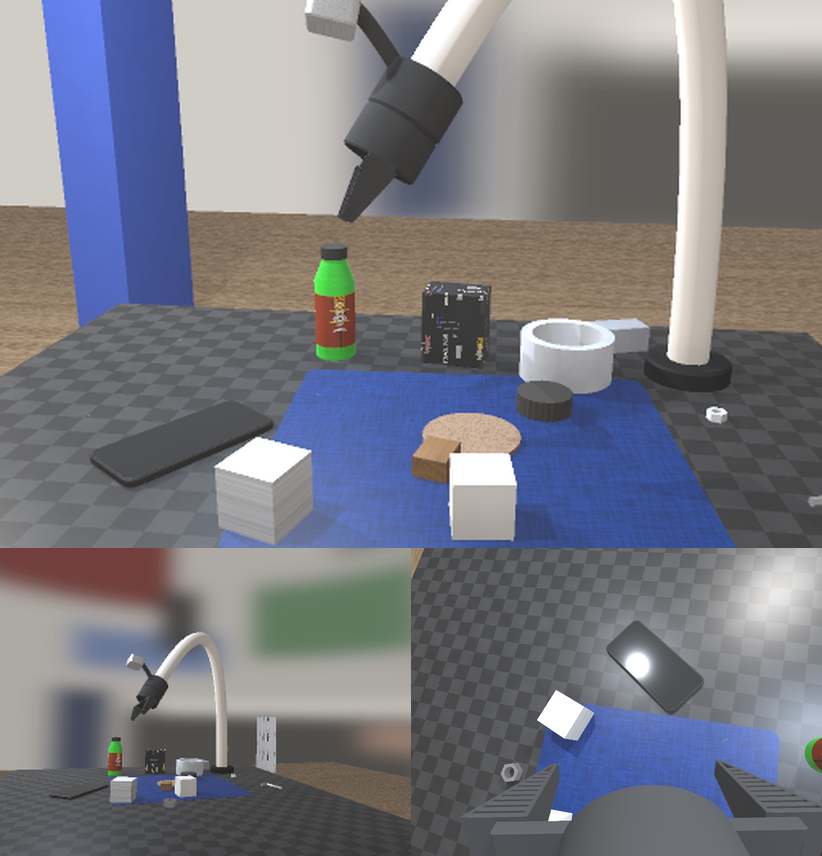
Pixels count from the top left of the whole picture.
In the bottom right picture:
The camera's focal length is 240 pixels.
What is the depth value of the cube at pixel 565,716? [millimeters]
323
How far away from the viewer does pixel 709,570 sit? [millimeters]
380
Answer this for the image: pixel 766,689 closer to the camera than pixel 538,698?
yep
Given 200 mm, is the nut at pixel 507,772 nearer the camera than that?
nope
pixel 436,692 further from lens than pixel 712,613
yep
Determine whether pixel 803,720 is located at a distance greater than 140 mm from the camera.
yep
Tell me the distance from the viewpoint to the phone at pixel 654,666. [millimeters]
356
